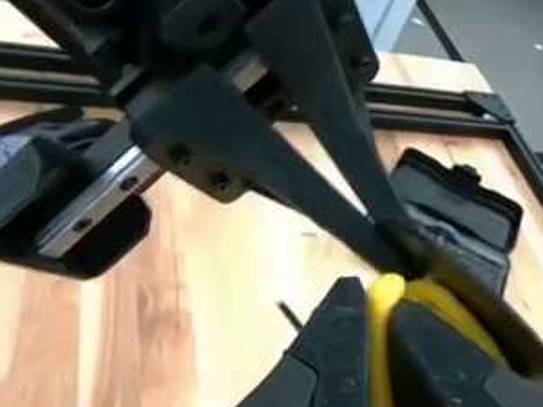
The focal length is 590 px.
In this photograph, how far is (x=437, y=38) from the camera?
8.561 feet

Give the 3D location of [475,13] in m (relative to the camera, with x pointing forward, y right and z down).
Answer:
(2.892, 1.035, -0.964)

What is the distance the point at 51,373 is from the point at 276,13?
1.213 ft

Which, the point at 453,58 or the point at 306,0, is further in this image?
the point at 453,58

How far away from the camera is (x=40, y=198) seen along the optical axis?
0.181 metres

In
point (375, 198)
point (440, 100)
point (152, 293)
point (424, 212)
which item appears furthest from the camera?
point (440, 100)

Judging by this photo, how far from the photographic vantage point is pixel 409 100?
30.42 inches

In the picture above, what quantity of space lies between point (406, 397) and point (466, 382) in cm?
1.6

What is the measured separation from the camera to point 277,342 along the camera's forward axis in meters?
0.495

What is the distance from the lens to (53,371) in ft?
1.438

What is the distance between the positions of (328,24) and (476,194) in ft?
1.829

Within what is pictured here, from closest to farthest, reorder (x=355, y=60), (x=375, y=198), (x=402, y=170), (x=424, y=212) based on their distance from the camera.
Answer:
(x=375, y=198), (x=355, y=60), (x=424, y=212), (x=402, y=170)

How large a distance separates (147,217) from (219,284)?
1.021 feet

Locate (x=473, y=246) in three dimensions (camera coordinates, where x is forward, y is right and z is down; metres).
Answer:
(0.601, 0.213, 0.046)

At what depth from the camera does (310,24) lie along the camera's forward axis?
0.152 m

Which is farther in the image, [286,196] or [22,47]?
[22,47]

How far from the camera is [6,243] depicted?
17.7 cm

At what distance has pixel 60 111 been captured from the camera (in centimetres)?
61.2

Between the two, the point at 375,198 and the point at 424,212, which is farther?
the point at 424,212

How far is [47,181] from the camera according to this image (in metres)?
0.174

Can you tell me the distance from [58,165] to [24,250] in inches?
1.14

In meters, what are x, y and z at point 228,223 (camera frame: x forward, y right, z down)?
(0.573, -0.040, 0.019)

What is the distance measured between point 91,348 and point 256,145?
352 millimetres
